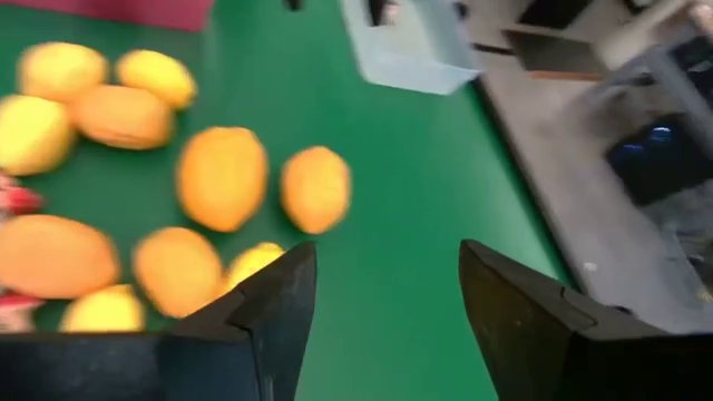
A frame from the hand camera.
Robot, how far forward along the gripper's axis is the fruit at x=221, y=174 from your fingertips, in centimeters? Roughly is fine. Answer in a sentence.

Along the tool axis, the fruit at x=221, y=174 sits beyond the tool tip by 21 centimeters.

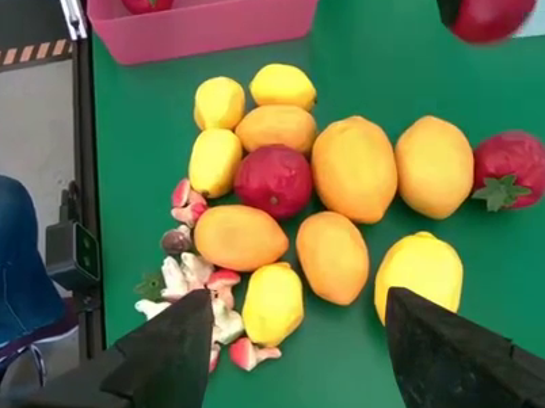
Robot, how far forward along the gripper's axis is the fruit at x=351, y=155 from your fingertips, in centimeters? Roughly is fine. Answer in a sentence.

Along the tool axis, the fruit at x=351, y=155 sits beyond the tool tip by 28 centimeters.

